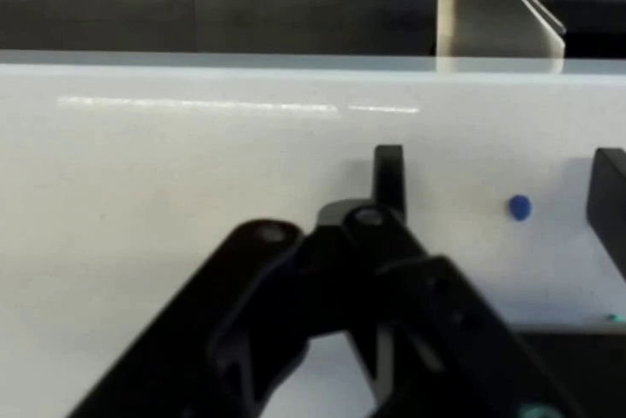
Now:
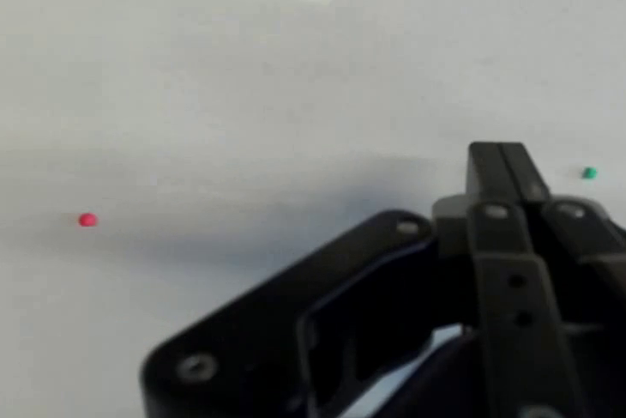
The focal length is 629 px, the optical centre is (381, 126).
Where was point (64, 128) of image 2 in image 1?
hidden
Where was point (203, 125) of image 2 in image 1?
hidden
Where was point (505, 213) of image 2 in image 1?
on the gripper
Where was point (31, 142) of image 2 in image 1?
hidden
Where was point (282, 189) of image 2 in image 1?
hidden
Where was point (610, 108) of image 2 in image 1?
out of view
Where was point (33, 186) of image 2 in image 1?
hidden
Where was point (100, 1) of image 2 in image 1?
[240, 211]
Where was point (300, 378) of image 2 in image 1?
on the gripper
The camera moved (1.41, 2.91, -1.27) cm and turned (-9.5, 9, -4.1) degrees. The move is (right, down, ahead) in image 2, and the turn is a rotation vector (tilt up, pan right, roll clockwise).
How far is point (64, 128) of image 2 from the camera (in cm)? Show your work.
Same point in image 1: hidden, so can't triangulate
Estimated depth ~ 20.7 cm
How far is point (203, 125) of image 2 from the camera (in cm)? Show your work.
Same point in image 1: hidden, so can't triangulate
Estimated depth ~ 20.8 cm
